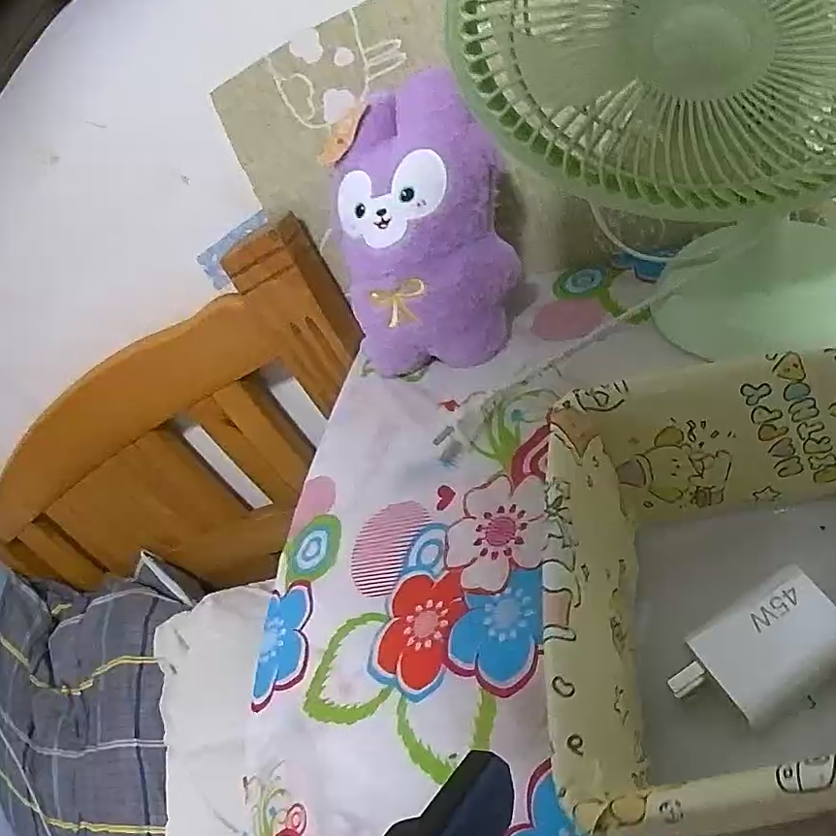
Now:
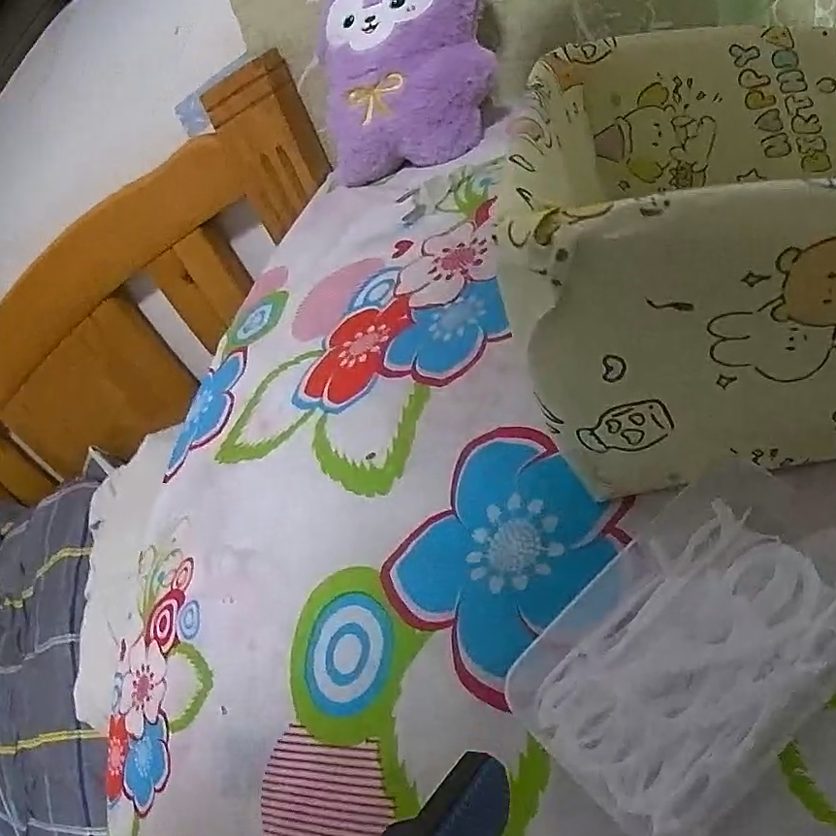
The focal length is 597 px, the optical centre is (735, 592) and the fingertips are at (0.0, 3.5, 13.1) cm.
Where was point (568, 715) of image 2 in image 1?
out of view
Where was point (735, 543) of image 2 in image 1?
out of view
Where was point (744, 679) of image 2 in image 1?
out of view
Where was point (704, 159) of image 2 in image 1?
[721, 483]
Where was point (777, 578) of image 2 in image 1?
out of view
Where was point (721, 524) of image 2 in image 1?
out of view
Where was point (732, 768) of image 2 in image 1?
out of view
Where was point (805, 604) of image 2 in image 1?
out of view
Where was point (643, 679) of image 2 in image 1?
out of view
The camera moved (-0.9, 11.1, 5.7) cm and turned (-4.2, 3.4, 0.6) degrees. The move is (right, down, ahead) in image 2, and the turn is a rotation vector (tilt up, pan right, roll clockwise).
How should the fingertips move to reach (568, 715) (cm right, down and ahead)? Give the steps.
Match in image 1: out of view, so can't triangulate
Depth ≈ 13.5 cm
Right of the camera ≈ -3.9 cm
Down from the camera ≈ 2.9 cm
Offset = (right, down, depth) - fingertips = (-3.9, 2.9, 13.5) - (0.0, 3.5, 13.1) = (-3.9, -0.6, 0.4) cm
Would the fingertips close on that exact spot? maybe
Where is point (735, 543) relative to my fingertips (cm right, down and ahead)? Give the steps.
Match in image 1: out of view, so can't triangulate
Depth ≈ 14.7 cm
Right of the camera = (x - centre x) * depth / focal length = (735 - 735) * 14.7 / 597 = 0.0 cm
Down from the camera = (y - centre y) * depth / focal length = (543 - 592) * 14.7 / 597 = -1.2 cm
Offset = (right, down, depth) - fingertips = (0.0, -1.2, 14.7) - (0.0, 3.5, 13.1) = (0.0, -4.7, 1.6) cm
Would the fingertips close on that exact spot? no
